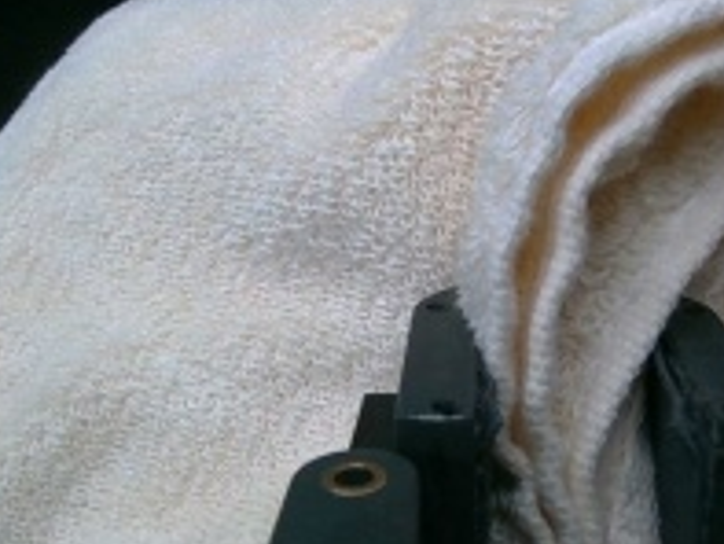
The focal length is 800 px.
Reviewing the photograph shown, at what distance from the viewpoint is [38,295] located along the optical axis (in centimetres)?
14.5

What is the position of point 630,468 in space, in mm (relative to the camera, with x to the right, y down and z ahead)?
(30, 22, 86)

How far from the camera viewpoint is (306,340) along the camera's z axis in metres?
0.12

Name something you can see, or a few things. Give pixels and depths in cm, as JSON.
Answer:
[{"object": "towel", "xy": [575, 340], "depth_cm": 8.7}]

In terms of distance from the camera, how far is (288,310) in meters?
0.12

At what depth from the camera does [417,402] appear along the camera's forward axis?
3.07 inches

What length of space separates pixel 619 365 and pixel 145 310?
0.08m

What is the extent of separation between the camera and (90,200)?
15.1 centimetres

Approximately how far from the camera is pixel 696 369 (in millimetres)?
79

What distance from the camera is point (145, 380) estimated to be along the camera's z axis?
0.12 m

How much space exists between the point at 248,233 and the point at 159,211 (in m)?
0.02

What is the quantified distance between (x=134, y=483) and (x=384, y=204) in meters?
0.05

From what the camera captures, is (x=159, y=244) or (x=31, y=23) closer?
(x=159, y=244)

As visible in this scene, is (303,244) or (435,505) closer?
(435,505)

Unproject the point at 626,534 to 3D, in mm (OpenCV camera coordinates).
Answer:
(29, 29, 84)

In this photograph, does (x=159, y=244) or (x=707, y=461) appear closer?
(x=707, y=461)

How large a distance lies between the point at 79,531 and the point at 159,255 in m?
0.04

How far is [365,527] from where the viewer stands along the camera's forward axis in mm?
64
